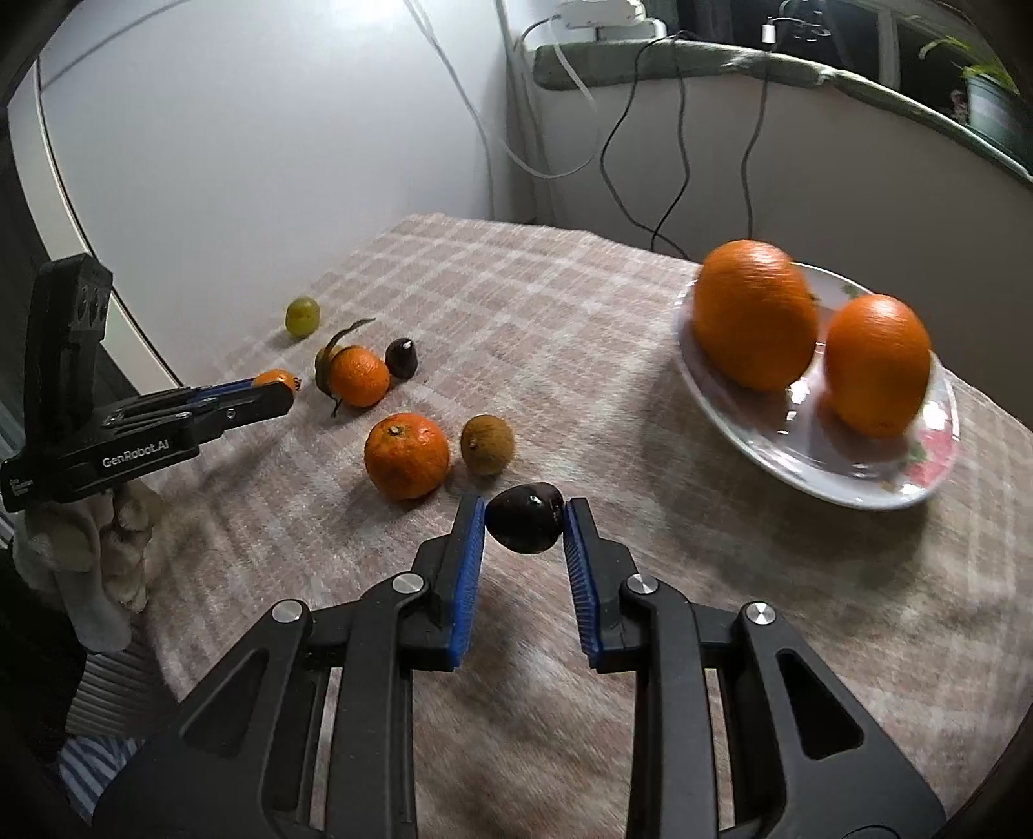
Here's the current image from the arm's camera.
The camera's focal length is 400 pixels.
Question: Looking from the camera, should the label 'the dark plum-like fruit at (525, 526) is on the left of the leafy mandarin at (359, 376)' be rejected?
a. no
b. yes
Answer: b

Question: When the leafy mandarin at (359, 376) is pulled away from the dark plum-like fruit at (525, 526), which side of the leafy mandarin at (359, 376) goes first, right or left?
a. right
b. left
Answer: b

